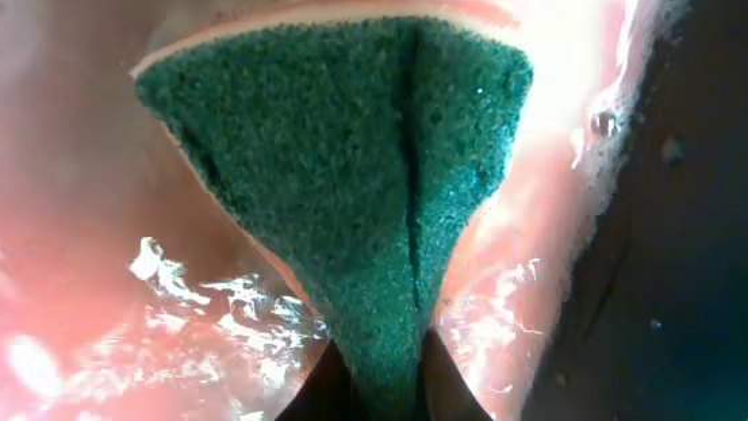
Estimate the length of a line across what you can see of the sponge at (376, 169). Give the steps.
Physical span ≈ 5.0 cm
Opposite edges: (267, 247), (528, 63)
Span in pixels = √((528 - 267)² + (247 - 63)²) = 319 px
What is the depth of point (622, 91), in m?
0.083
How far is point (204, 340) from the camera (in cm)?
9.8
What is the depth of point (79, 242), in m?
0.085
